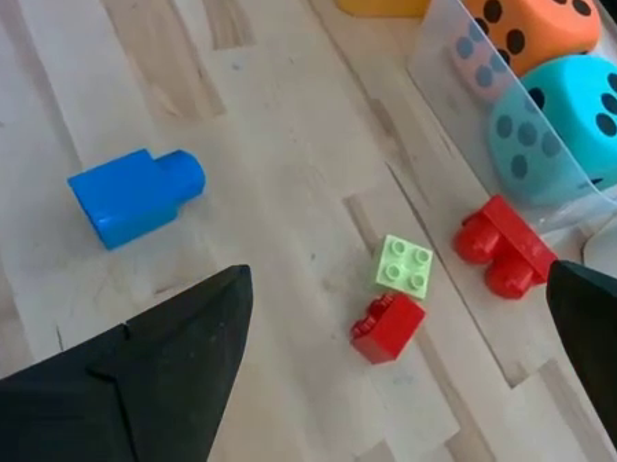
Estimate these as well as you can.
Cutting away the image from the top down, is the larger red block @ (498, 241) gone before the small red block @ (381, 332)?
yes
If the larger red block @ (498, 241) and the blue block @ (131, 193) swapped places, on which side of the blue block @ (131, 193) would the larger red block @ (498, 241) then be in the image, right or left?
left
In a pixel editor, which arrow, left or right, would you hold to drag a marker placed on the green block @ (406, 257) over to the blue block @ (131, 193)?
left
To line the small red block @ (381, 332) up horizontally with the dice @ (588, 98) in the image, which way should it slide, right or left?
right
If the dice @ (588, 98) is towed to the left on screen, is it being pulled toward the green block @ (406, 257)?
yes
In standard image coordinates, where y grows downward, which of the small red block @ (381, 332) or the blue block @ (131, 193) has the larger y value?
the small red block
